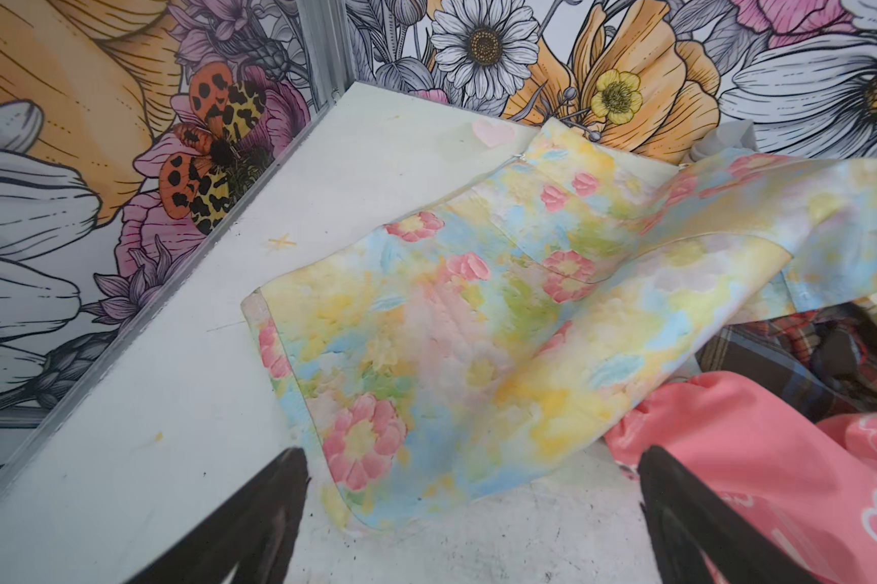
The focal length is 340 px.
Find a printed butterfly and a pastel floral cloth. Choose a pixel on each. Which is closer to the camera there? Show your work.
Printed butterfly: pixel (204, 182), depth ≈ 32.2 cm
Pastel floral cloth: pixel (461, 347), depth ≈ 22.9 cm
Compare the depths: 22.9 < 32.2
Closer to the camera: pastel floral cloth
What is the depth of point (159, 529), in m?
0.183
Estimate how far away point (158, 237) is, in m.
0.292
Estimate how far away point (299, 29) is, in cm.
39.3
